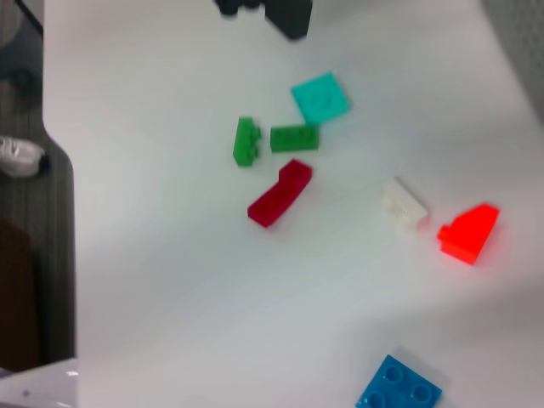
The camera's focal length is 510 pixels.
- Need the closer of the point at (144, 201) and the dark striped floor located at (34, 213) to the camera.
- The point at (144, 201).
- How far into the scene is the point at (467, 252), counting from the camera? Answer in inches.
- Around 11.0 in.
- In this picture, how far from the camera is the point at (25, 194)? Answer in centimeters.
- Around 129.3 cm.
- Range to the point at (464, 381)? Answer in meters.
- Around 0.261 m.
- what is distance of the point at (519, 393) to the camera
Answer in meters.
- Around 0.254 m.
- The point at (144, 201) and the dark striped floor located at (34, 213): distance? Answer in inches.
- Around 40.7 in.
